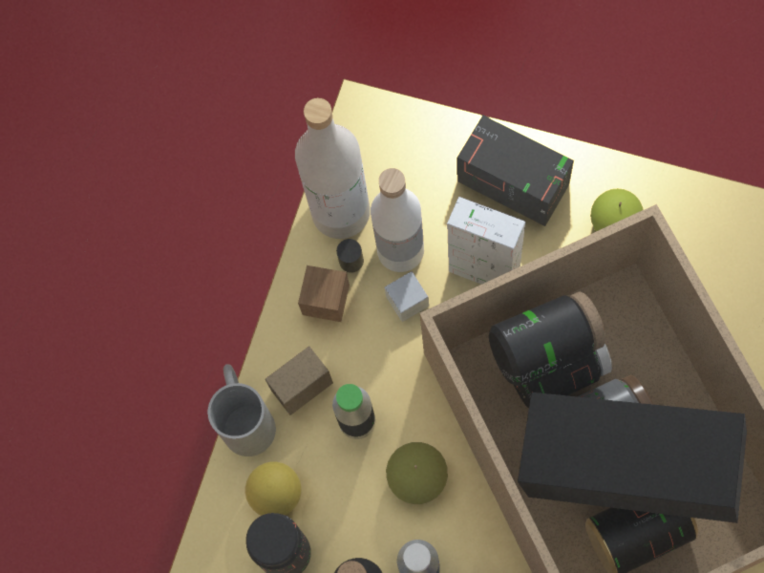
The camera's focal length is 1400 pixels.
| depth at the can near (636,537) | 1.58 m. |
| depth at the jar near (278,544) | 1.55 m. |
| depth at the spot at (662,270) | 1.66 m. |
